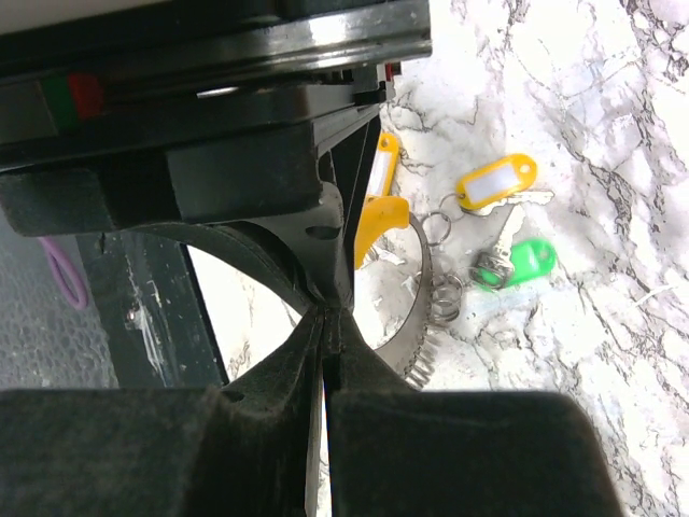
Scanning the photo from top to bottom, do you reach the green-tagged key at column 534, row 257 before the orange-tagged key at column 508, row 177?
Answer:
No
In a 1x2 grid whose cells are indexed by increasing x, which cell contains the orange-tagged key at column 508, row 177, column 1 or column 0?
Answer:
Column 1
